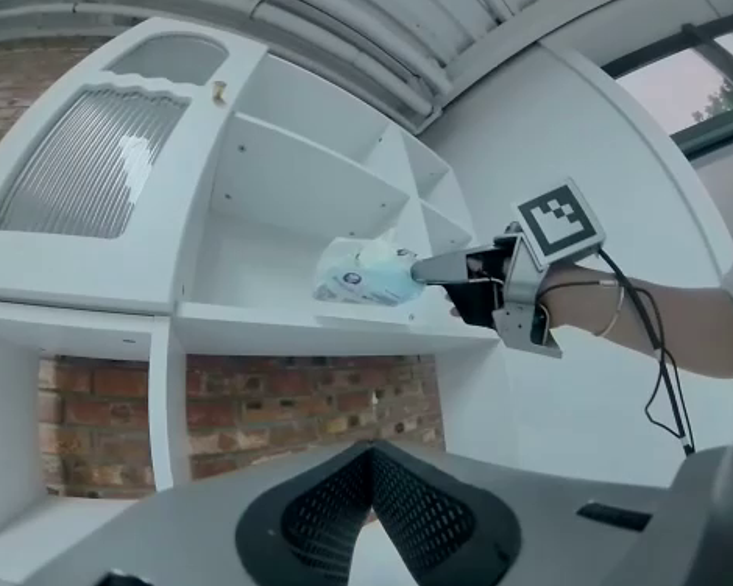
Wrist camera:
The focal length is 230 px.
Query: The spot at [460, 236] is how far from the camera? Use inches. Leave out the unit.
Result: 26.5
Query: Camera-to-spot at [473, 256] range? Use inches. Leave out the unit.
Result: 8.7
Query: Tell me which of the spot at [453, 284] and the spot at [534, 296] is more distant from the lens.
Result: spot at [453, 284]
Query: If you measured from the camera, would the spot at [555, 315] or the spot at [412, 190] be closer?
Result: spot at [555, 315]
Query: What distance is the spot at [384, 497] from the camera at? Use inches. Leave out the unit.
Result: 3.0
